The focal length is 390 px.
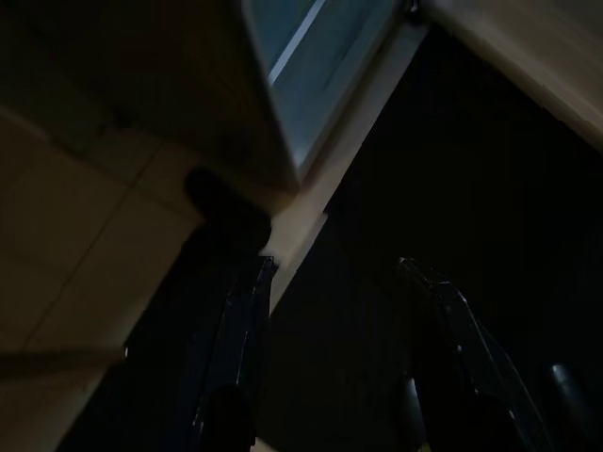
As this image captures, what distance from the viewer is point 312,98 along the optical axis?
562mm

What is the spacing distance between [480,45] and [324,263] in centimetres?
52.8

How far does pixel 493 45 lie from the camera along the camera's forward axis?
2.419 feet

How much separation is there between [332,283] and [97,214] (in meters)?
0.462

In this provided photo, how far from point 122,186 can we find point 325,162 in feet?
1.286

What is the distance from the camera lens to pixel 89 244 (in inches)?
27.68

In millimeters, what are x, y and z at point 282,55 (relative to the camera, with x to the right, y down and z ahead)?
(-24, -178, 403)

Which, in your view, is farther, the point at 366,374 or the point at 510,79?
the point at 510,79

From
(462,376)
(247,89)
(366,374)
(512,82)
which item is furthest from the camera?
(512,82)

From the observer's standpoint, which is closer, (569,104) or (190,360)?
(190,360)

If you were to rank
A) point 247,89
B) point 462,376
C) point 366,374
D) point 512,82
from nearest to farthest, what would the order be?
point 462,376, point 247,89, point 366,374, point 512,82

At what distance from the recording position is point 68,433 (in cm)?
59.1

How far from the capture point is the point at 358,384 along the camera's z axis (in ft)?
1.847

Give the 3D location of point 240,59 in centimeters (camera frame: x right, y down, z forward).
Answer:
(-5.4, -13.8, 32.2)

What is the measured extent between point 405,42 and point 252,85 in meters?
0.526

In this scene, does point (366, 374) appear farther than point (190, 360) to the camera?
Yes

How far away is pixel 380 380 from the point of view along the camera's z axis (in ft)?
1.845

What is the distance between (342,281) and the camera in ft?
2.011

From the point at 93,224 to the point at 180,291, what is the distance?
0.763 feet

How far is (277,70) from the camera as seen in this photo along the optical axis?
401 mm

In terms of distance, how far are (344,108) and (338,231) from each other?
23.9 cm

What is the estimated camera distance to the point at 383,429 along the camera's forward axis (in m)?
0.543

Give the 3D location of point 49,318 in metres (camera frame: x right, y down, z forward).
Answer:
(-0.445, 0.164, 0.668)
